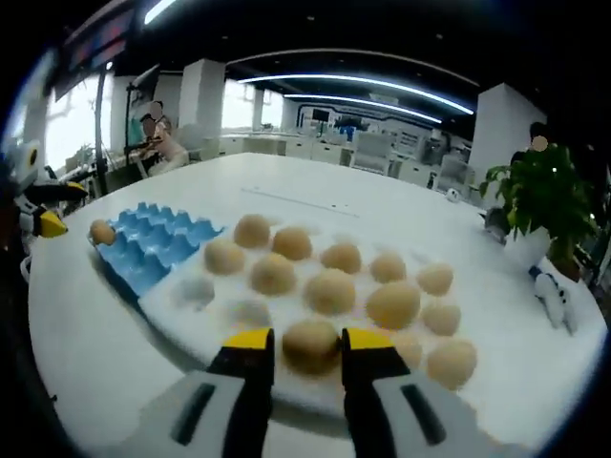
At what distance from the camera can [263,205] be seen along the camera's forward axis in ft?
1.286

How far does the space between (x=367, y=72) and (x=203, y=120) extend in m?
3.701

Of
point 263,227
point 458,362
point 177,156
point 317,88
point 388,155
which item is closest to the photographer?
point 458,362

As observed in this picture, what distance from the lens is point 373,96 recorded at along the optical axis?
4.800 metres

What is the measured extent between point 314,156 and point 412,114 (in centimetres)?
467.4

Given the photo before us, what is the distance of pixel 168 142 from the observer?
1659 mm

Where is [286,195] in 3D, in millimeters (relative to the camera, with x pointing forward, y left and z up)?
(460, 50, 95)

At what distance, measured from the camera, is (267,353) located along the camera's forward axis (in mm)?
76

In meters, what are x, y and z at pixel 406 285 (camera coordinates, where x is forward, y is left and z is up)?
(0.140, -0.077, -0.039)

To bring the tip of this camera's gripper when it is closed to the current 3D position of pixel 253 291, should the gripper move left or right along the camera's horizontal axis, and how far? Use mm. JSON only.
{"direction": "left", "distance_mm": 56}

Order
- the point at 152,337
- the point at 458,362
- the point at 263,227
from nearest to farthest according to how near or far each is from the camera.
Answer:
the point at 458,362 < the point at 152,337 < the point at 263,227

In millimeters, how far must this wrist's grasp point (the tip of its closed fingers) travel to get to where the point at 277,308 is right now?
39

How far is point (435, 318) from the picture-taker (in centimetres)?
12.8

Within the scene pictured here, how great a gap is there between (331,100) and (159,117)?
5367 mm

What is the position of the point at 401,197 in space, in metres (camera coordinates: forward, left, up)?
(0.592, -0.302, 0.126)

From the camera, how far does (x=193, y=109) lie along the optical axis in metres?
2.933

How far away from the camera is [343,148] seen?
7.677ft

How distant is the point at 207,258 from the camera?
0.566 ft

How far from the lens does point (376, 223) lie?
1.231 feet

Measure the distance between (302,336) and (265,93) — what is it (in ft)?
22.955

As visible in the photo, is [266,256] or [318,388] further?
[266,256]

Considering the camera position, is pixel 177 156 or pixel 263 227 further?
pixel 177 156

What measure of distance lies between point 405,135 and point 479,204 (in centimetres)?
443.9

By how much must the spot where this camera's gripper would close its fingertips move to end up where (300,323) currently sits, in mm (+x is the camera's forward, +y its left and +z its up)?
(-7, 16, -1)

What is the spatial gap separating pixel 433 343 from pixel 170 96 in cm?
532.4

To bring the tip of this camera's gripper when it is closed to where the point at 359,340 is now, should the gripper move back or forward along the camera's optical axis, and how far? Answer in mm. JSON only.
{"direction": "back", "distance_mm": 36}

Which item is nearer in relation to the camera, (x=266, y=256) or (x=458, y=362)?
(x=458, y=362)
